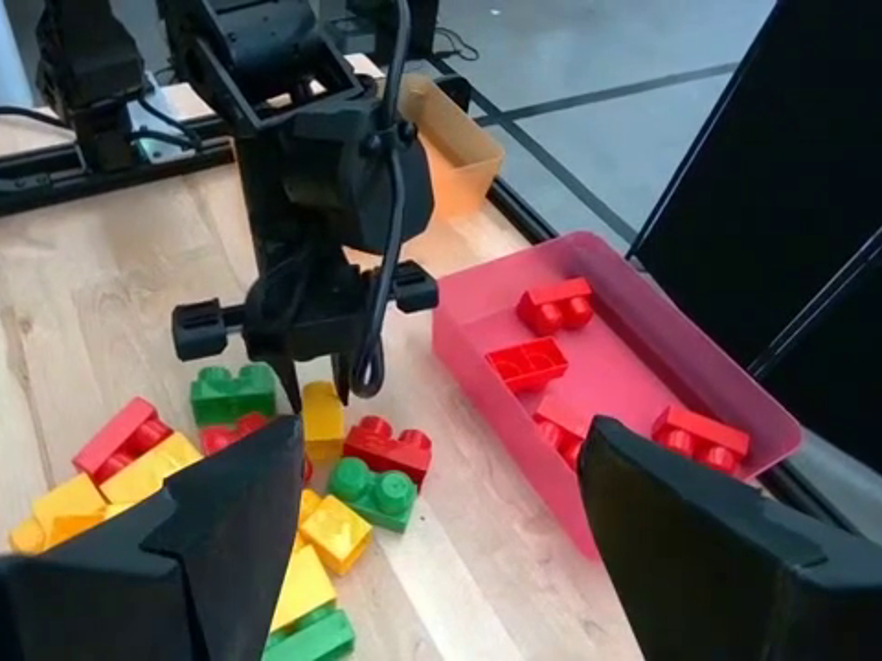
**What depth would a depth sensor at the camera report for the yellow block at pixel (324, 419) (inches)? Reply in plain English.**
The yellow block at pixel (324, 419) has a depth from the camera of 17.3 inches.

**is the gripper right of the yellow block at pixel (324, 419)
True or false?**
True

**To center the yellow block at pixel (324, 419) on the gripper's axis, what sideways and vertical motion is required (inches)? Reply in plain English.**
The alignment correction needed for the yellow block at pixel (324, 419) in the tool frame is 2.4 inches to the left and 6.2 inches down.

